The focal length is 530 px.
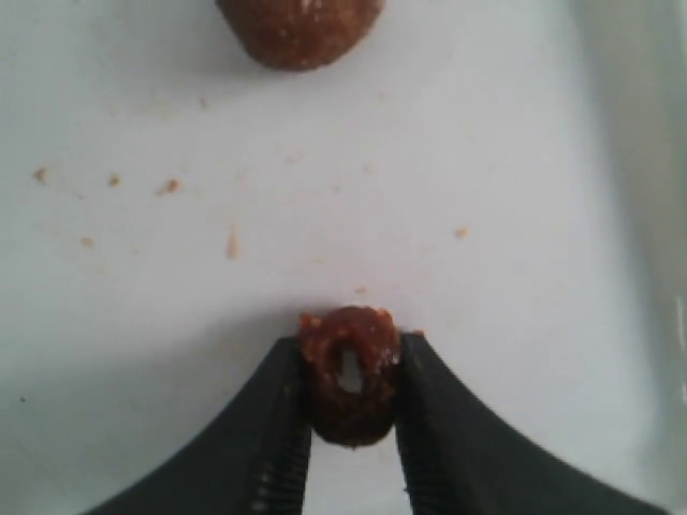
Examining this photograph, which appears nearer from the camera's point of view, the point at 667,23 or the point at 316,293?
the point at 667,23

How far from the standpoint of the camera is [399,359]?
4.12 inches

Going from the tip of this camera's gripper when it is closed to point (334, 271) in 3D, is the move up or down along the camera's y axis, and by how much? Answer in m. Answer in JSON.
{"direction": "up", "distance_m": 0.023}

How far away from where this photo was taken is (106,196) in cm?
11.7

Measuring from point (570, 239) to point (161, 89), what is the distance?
0.298ft

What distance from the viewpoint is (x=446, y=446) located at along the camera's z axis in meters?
0.073

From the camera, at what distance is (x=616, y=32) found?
0.097m

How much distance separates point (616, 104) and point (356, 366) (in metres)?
0.072

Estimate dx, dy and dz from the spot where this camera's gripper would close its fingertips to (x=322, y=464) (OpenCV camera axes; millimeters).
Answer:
(-7, 28, 18)

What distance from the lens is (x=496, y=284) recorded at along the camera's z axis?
0.118 m

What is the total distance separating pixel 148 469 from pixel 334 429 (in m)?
0.069

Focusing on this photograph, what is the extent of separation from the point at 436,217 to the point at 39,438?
0.392 ft

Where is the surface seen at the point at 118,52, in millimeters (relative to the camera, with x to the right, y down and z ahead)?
(-45, -36, 106)

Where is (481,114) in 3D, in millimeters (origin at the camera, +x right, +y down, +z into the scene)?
(28, -24, 105)

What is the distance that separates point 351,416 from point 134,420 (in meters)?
0.067

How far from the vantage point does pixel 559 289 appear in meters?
0.117

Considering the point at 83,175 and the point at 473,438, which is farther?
the point at 83,175

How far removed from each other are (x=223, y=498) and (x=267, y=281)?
6.3 cm

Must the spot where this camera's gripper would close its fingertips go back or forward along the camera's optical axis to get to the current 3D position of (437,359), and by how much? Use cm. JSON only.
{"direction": "back", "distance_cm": 1.9}

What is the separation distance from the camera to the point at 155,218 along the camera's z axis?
0.387 ft

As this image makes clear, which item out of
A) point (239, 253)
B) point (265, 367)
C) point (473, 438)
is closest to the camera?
point (473, 438)

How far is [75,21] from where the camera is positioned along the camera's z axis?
105mm

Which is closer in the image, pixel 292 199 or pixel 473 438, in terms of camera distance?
pixel 473 438

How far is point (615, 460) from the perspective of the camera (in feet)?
0.430

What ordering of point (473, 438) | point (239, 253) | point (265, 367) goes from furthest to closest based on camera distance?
point (239, 253)
point (265, 367)
point (473, 438)

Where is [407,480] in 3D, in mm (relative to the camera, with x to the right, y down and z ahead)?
(13, 49, 105)

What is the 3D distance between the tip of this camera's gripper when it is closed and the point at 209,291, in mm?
37
